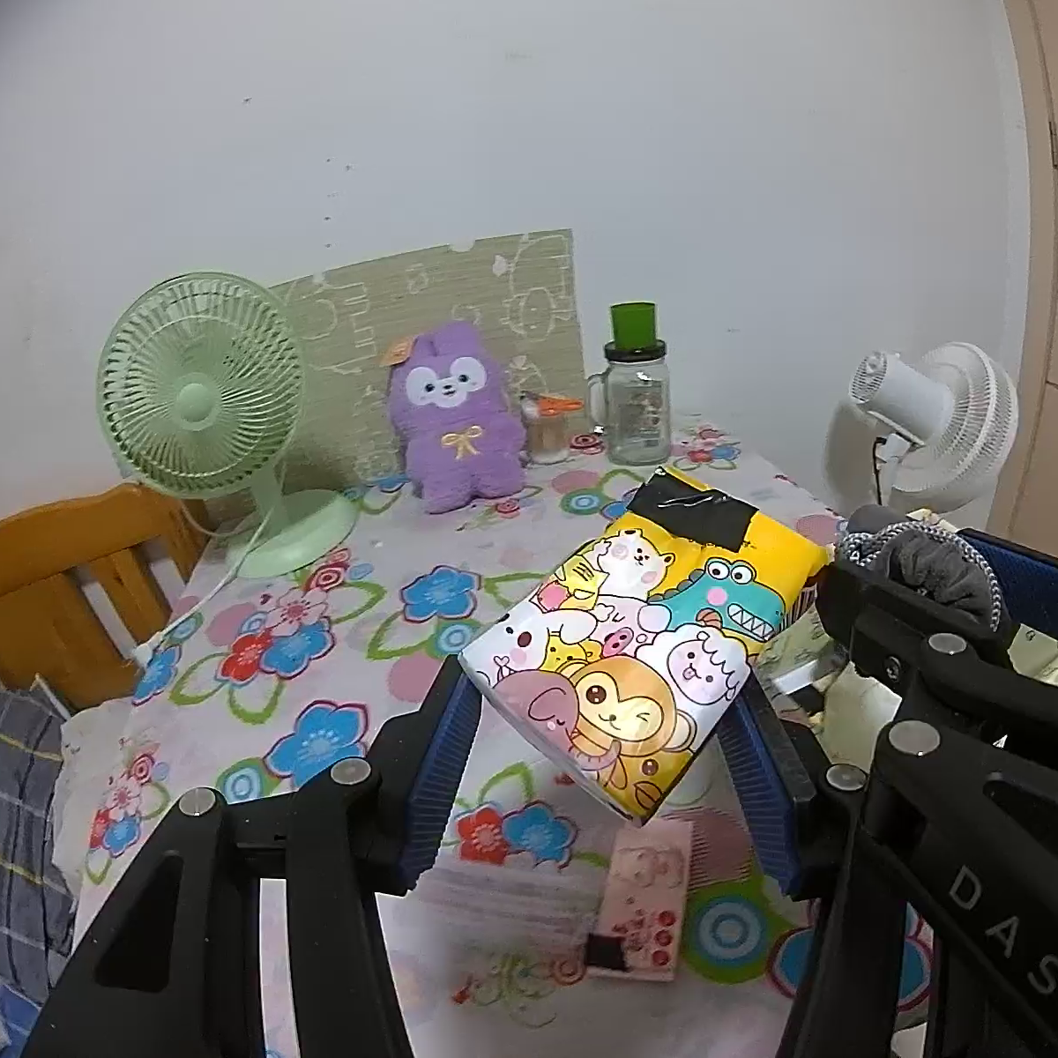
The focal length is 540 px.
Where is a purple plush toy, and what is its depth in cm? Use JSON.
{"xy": [457, 424], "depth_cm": 56.6}
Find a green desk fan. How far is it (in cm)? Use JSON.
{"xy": [210, 406], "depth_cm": 37.3}
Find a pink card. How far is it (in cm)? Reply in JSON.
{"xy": [651, 900], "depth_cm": 21.7}
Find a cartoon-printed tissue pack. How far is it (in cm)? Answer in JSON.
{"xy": [633, 644], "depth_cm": 10.5}
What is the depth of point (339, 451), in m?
0.653
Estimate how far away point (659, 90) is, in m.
0.542
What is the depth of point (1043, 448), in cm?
92.0
